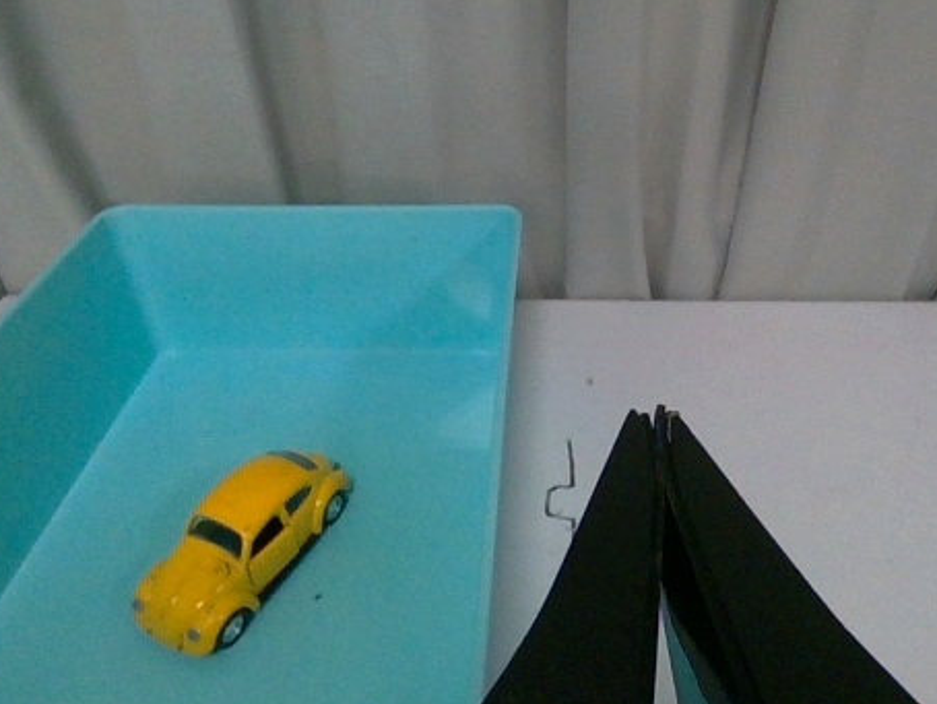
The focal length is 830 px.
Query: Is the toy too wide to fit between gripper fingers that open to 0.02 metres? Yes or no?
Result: yes
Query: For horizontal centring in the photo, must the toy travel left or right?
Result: right
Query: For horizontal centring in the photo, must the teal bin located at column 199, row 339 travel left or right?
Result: right
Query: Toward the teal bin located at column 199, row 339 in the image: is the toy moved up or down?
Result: up
